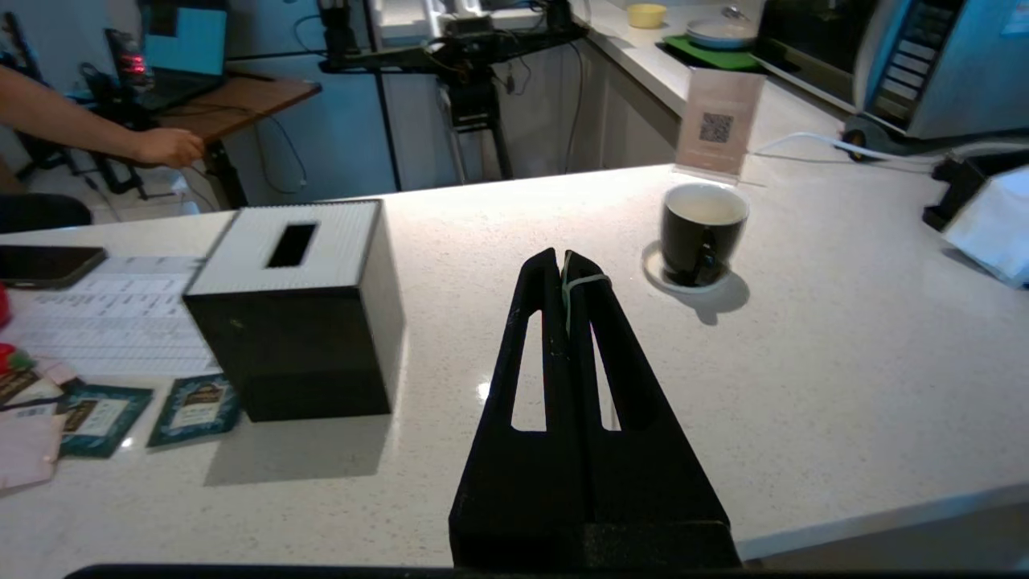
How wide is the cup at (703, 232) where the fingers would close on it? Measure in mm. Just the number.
81
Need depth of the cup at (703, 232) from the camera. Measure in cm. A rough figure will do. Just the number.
55
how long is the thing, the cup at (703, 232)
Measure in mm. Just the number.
121
